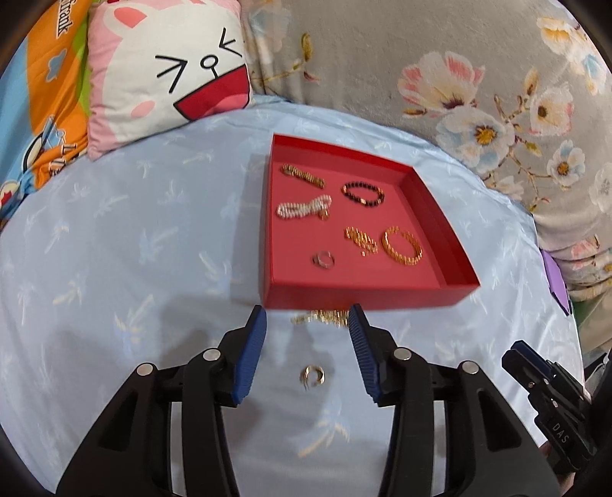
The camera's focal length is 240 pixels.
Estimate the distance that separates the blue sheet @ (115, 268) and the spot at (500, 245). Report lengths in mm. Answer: Close to 637 mm.
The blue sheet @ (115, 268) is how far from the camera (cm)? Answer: About 17 cm.
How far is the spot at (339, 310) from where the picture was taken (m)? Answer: That's 0.21 m.
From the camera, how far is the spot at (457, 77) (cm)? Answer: Depth: 33 cm.
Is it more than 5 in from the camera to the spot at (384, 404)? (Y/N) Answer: N.
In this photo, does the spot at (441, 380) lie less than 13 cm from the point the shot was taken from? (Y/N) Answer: Y.
